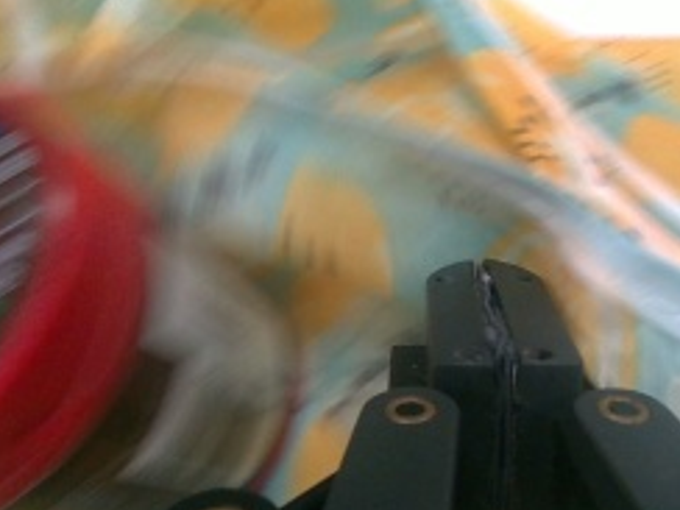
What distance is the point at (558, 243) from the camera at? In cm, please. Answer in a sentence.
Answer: Along the camera's viewing axis, the point at (558, 243) is 9.6 centimeters out.
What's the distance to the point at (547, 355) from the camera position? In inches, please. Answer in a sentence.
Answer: The distance from the camera to the point at (547, 355) is 2.9 inches.
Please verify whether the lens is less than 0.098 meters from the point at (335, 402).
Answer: no
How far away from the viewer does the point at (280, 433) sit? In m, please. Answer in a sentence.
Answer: The depth of the point at (280, 433) is 0.132 meters.
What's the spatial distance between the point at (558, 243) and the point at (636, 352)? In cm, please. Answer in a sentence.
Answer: The straight-line distance between the point at (558, 243) and the point at (636, 352) is 2.1 centimeters.
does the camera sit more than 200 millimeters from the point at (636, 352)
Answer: no
